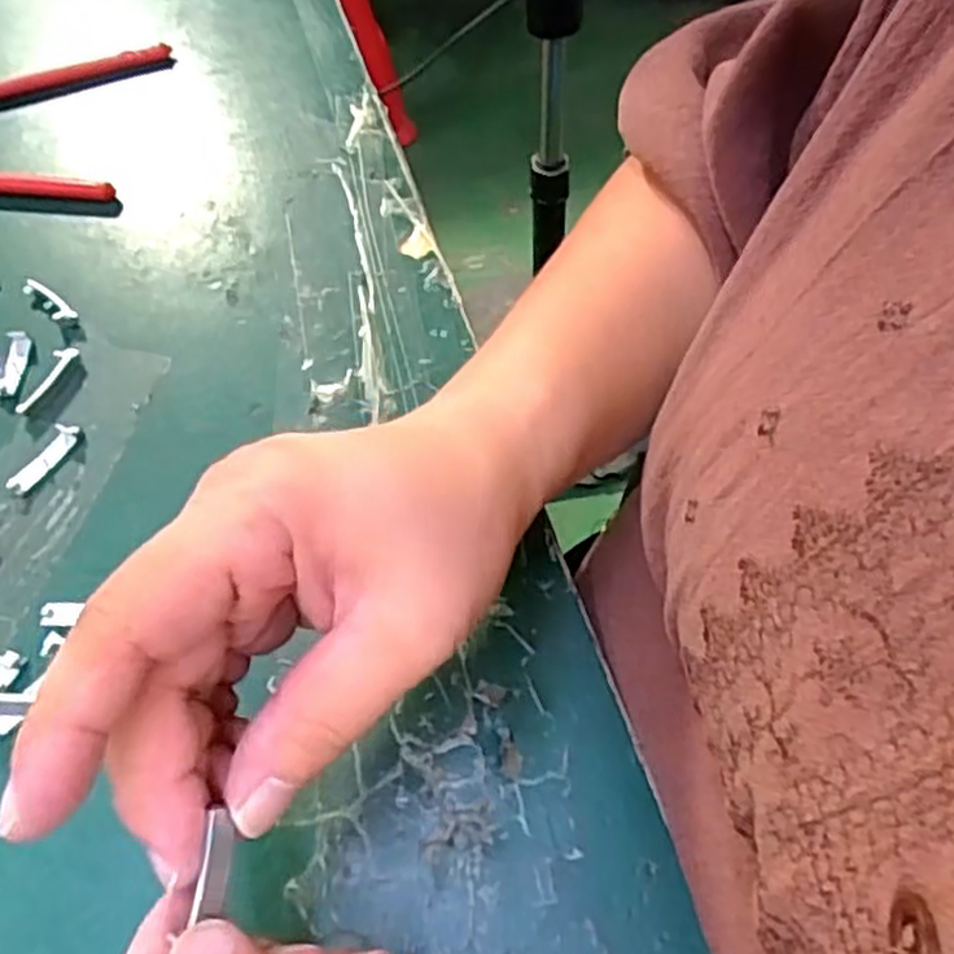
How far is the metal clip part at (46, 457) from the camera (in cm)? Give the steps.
Edge pixels: (76, 425), (13, 494)
True size ≈ 3.3 cm
Size in the image = √((76 − 13)² + (494 − 425)²) = 93 px
Focal length ≈ 860 px
Depth = focal length × true size / size in the image = 860 × 3.3 / 93 = 30.5 cm
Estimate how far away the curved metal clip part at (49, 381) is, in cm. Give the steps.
Edge pixels: (74, 346), (18, 414)
True size ≈ 3.3 cm
Size in the image = √((74 − 18)² + (414 − 346)²) = 88 px
Depth = focal length × true size / size in the image = 860 × 3.3 / 88 = 32.2 cm
